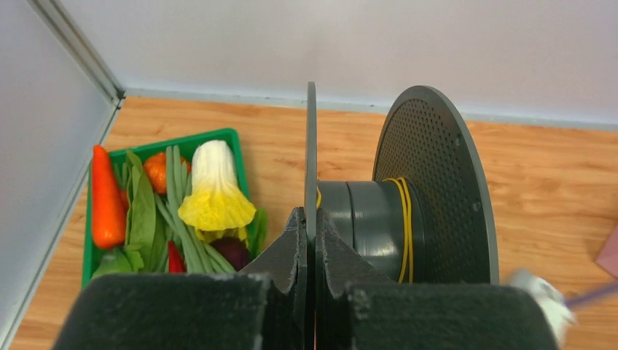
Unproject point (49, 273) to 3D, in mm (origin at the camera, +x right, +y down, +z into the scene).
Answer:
(-422, 151, 494)

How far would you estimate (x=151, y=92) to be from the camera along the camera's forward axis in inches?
26.83

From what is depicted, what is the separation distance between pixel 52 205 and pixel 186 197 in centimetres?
29.4

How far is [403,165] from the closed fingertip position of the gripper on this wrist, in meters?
0.07

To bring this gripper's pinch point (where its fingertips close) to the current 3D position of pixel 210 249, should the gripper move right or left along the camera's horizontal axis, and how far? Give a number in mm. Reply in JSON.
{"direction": "left", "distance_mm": 141}

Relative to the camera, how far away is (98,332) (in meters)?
0.03

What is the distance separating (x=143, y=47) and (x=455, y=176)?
0.64m

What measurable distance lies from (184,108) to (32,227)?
33.4cm

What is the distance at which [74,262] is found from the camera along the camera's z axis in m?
0.50

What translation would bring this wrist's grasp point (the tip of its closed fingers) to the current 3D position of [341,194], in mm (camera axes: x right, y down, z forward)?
(17, -8, 30)

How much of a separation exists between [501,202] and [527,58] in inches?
10.17

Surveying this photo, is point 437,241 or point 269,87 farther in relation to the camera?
point 269,87

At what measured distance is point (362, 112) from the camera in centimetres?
66.1

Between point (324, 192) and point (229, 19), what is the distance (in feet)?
1.54

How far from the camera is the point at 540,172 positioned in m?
0.60

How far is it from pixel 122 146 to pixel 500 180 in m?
0.73

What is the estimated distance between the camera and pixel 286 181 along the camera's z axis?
580 mm

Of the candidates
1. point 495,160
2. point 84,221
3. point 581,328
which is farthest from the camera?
point 495,160

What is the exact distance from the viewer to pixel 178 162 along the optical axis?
0.52 metres

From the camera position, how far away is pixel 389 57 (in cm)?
57.2

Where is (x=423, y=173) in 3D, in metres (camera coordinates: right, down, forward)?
(0.058, -0.003, 0.169)

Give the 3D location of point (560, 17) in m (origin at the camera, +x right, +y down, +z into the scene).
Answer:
(0.379, -0.249, 0.482)

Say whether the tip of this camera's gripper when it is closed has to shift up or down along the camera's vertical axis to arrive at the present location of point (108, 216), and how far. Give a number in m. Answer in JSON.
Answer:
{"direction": "down", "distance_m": 0.038}

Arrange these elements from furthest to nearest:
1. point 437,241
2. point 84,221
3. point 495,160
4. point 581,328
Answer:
1. point 495,160
2. point 84,221
3. point 581,328
4. point 437,241

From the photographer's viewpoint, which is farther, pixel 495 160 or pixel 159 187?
pixel 495 160

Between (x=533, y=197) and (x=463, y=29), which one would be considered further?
(x=533, y=197)

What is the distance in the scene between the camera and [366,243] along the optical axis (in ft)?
0.54
